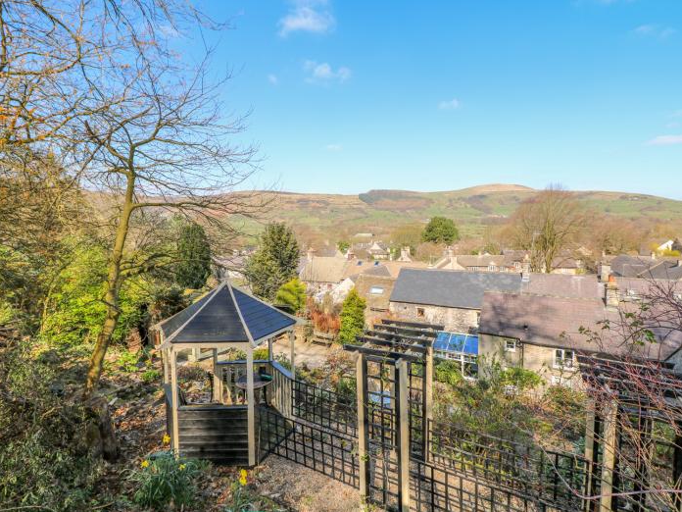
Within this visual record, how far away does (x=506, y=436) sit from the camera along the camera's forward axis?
24.3ft

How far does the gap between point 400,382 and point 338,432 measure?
107 inches

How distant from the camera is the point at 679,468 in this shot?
3603mm

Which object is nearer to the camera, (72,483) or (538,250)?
(72,483)

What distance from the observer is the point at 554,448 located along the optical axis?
25.6 ft

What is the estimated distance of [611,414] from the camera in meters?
3.80

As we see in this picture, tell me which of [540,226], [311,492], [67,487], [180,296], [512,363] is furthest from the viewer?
[540,226]

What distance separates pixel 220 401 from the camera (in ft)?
26.2

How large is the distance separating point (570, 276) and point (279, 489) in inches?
916

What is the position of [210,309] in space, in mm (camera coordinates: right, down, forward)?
(-2409, 983, 6635)

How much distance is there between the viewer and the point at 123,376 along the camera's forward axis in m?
10.5

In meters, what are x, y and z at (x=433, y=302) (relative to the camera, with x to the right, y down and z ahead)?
(6.50, 3.27, 25.34)

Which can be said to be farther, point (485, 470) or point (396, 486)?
point (396, 486)

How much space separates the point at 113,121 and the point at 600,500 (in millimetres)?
8180

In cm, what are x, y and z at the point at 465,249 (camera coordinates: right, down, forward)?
(2155, -110, 6226)

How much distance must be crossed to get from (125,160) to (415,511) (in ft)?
24.8

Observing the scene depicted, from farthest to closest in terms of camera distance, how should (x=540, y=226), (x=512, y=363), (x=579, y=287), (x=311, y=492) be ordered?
(x=540, y=226) > (x=579, y=287) > (x=512, y=363) > (x=311, y=492)

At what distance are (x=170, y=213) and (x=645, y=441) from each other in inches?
318

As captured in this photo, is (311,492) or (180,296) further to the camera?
(180,296)

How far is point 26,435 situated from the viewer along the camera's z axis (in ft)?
14.6

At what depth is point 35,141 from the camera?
14.6ft

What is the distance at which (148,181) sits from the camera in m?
6.76

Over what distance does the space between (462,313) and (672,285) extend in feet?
71.0
